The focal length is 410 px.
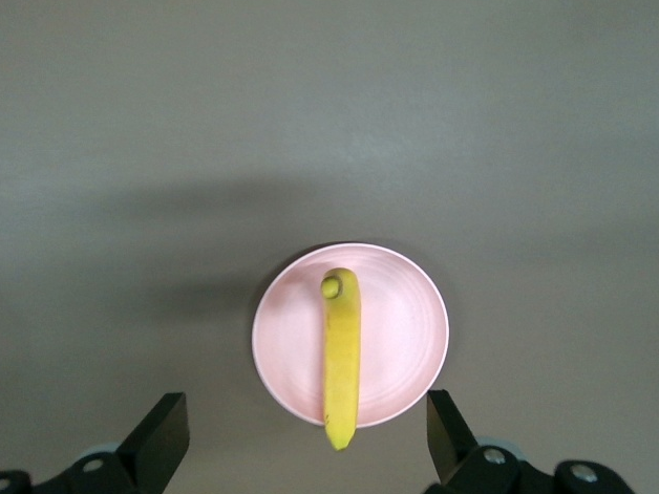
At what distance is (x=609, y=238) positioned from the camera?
41.7cm

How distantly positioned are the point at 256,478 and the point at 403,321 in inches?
9.51

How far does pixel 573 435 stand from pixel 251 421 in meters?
0.367

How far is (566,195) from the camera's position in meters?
0.407

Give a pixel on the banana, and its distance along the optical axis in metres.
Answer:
[341, 353], 0.364 metres

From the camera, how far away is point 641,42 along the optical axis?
1.259 ft

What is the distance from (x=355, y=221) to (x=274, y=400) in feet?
0.682

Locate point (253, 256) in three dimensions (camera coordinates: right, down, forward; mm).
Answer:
(-75, 9, 401)

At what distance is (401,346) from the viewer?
1.373 feet

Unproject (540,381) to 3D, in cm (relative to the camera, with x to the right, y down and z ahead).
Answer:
(23.5, 14.9, 44.3)

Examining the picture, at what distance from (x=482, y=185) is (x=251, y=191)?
8.92 inches

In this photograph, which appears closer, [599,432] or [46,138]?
[46,138]

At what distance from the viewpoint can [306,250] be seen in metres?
0.403

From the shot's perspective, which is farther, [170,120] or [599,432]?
[599,432]

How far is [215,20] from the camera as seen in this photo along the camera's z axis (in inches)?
14.24

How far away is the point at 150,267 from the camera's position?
39.8cm

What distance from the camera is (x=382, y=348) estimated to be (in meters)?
0.419

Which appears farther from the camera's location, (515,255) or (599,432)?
(599,432)
